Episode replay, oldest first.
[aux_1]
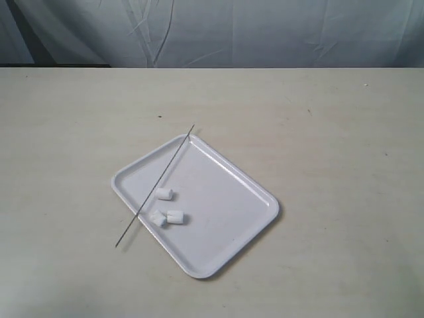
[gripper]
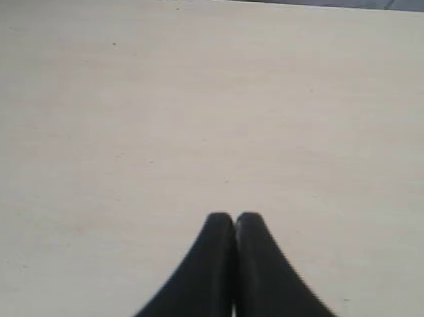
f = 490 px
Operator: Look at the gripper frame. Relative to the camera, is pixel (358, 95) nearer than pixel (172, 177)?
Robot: no
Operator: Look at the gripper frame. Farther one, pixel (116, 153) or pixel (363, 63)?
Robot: pixel (363, 63)
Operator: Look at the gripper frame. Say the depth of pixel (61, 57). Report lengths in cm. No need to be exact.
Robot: ~53 cm
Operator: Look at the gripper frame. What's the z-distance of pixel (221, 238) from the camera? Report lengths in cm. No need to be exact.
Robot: ~10 cm
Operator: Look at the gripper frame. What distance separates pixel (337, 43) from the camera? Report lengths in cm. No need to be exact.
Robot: ~55 cm
